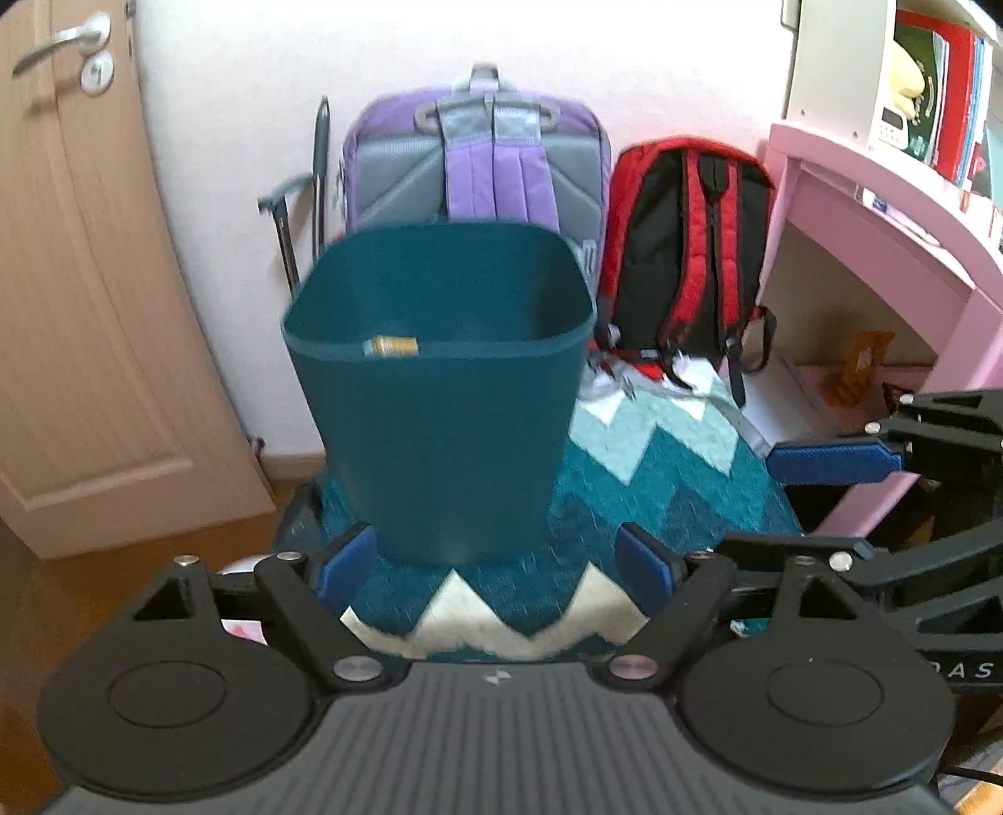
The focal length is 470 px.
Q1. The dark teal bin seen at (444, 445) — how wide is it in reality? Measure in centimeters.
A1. Maybe 18.8 centimeters.

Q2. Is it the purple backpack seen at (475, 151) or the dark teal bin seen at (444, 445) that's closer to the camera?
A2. The dark teal bin is closest.

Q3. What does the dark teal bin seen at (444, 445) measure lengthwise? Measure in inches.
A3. 13.5 inches or so.

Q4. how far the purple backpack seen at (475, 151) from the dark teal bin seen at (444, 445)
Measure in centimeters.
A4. Estimated: 31.0 centimeters.

